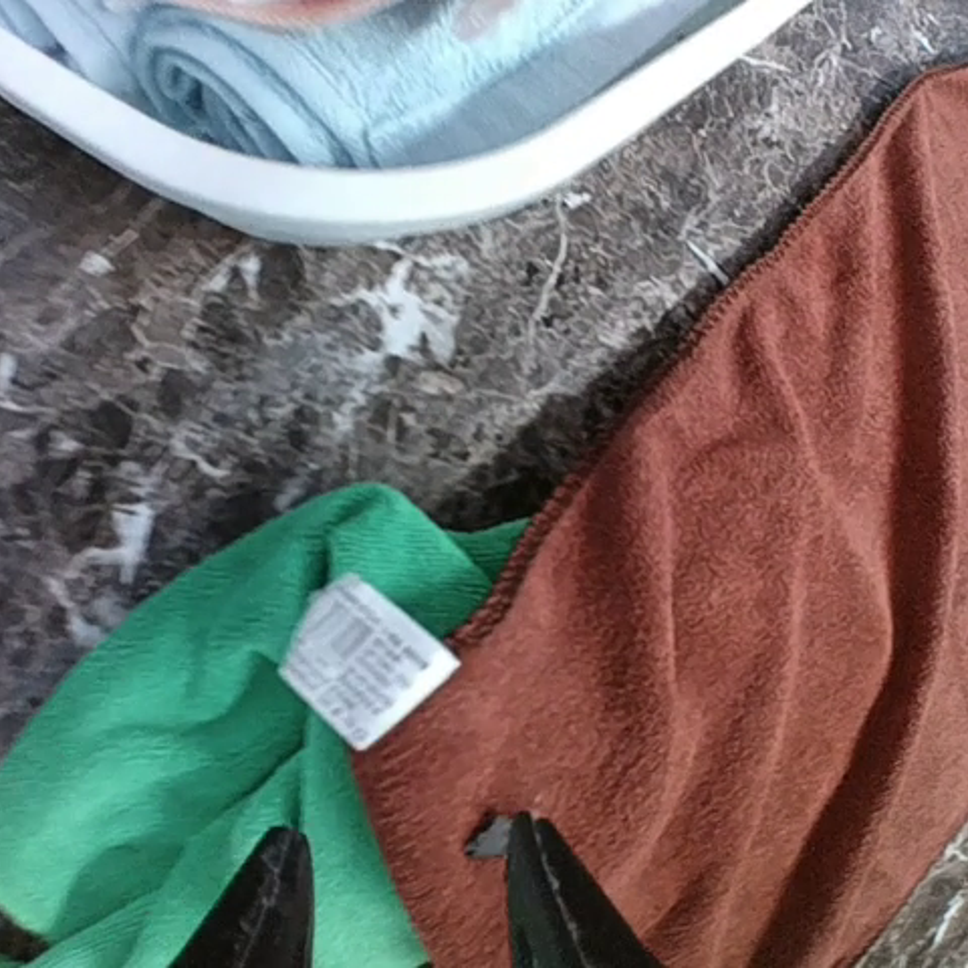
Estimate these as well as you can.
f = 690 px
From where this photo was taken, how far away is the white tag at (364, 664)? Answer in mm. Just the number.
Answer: 126
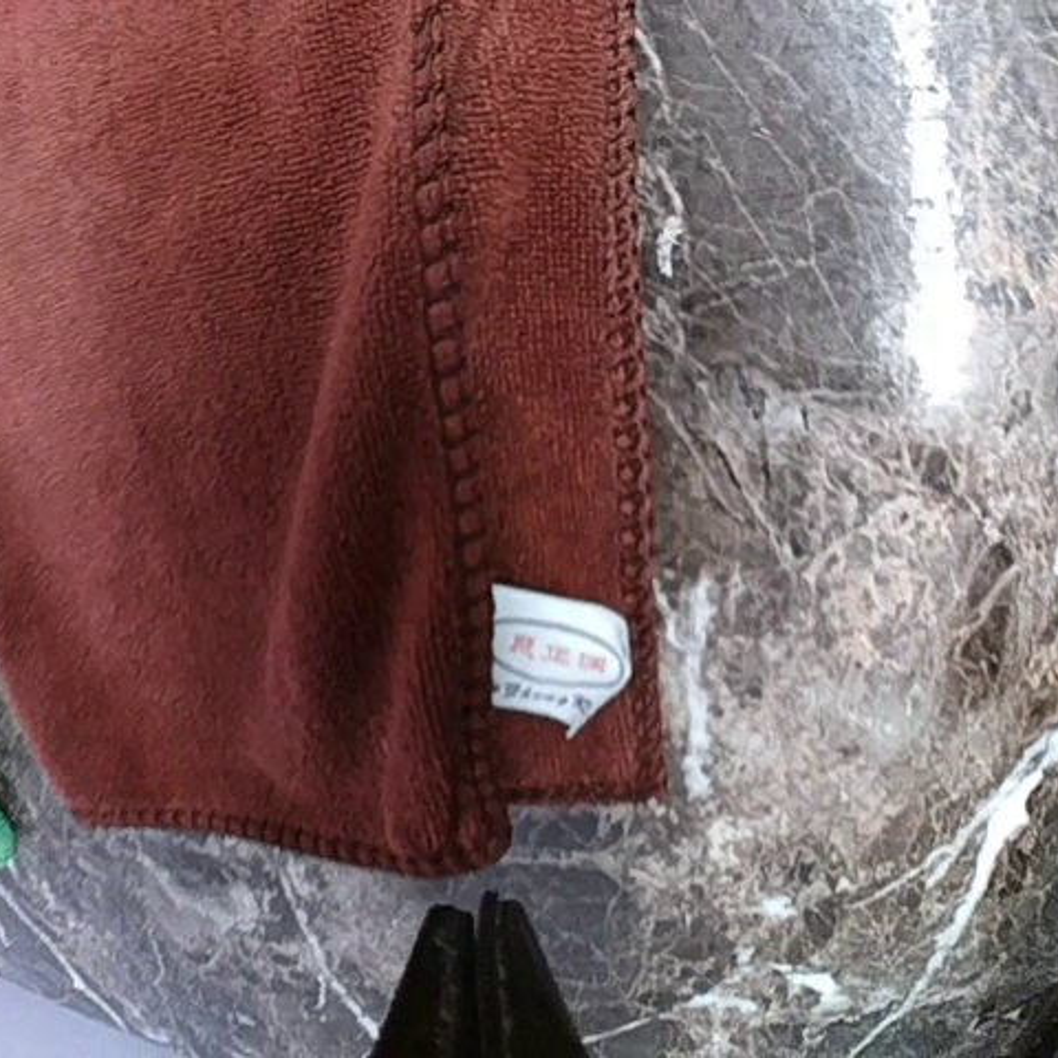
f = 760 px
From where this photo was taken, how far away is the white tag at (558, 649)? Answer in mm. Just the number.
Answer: 118
